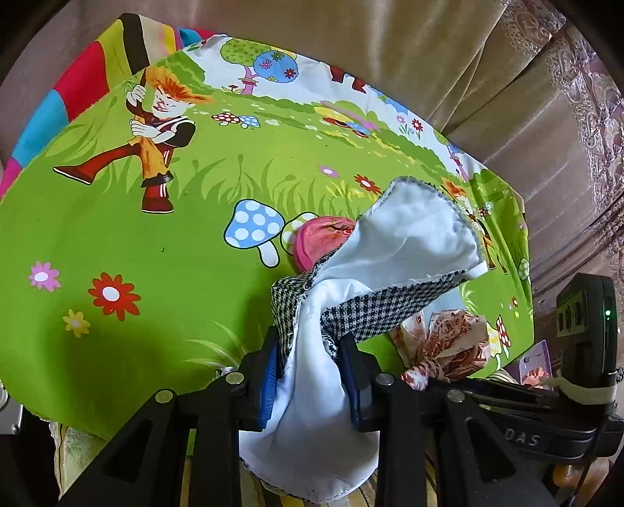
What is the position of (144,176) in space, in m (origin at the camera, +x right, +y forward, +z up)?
(-0.140, 0.162, 0.080)

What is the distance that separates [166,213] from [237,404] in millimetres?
148

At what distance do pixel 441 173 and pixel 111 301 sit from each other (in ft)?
2.120

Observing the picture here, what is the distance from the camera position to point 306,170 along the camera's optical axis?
248mm

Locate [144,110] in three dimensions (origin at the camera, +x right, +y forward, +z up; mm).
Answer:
(-188, 184, 184)

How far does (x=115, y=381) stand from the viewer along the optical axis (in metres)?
0.089

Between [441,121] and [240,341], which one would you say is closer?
[240,341]

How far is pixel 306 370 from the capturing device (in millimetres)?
85

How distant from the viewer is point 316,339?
0.093m

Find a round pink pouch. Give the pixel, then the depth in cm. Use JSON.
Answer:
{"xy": [320, 238], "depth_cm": 18.0}

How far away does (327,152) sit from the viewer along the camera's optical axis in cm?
29.0

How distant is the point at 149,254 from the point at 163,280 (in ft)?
0.072

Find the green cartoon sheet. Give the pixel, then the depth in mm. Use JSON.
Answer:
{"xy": [156, 242], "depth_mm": 142}

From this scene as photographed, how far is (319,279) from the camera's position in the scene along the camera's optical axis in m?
0.110

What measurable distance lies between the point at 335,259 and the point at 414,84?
60.1 cm

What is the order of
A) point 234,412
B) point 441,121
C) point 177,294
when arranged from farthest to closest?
point 441,121 → point 177,294 → point 234,412

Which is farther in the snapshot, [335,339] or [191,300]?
[191,300]

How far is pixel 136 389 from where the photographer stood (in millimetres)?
94

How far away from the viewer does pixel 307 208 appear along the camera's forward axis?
0.217 meters
